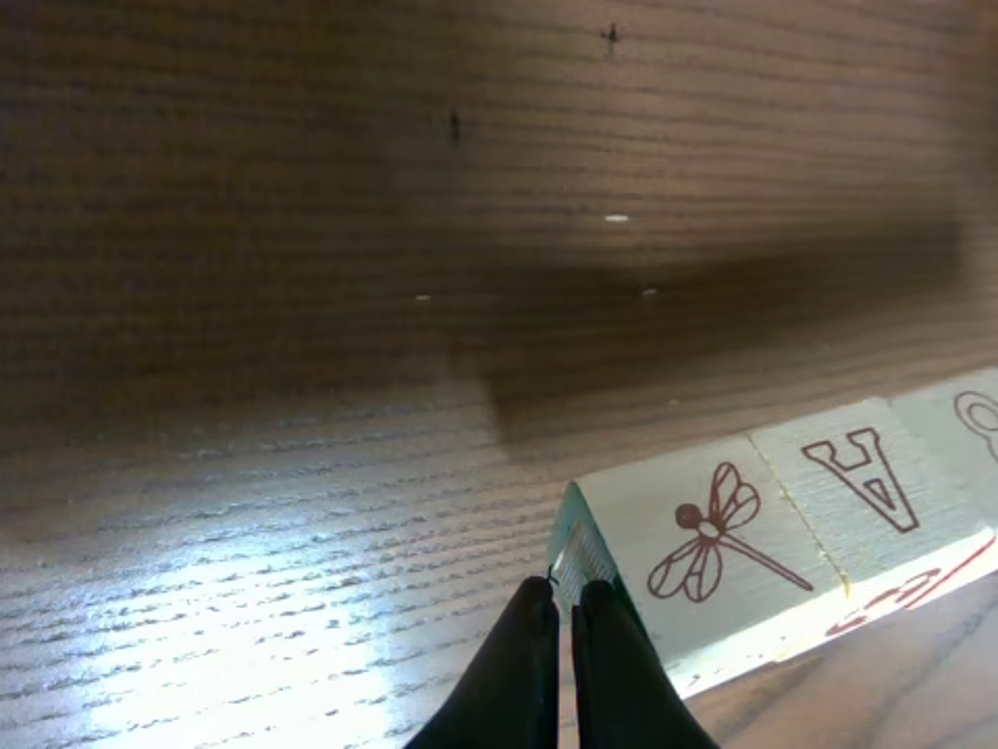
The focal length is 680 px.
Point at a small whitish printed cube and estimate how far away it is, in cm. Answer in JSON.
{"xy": [732, 581], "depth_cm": 9.2}
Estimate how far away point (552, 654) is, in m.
0.08
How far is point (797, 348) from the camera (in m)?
0.17
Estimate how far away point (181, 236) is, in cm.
10.4
